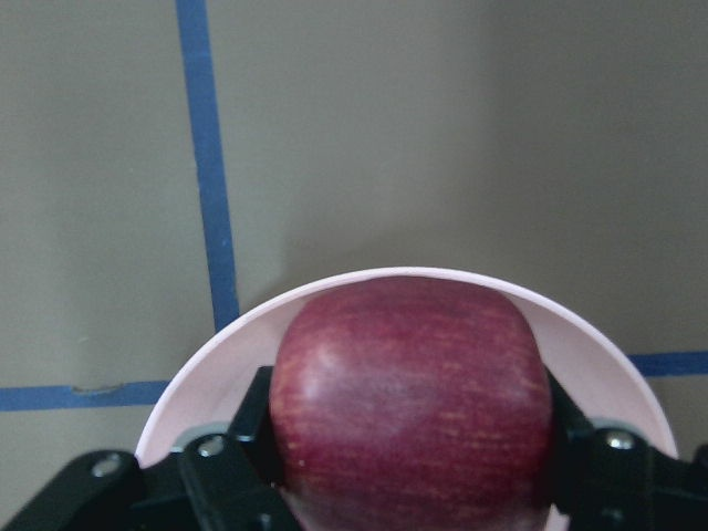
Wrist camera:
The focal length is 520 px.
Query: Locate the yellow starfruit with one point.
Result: I can't answer that: there isn't a yellow starfruit in the photo.
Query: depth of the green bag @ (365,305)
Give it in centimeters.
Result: I can't answer that: there isn't a green bag in the photo.
Query: Estimate how far from the lens point (370,179) is. Give it in centimeters.
Result: Estimated at 18.6 centimetres.
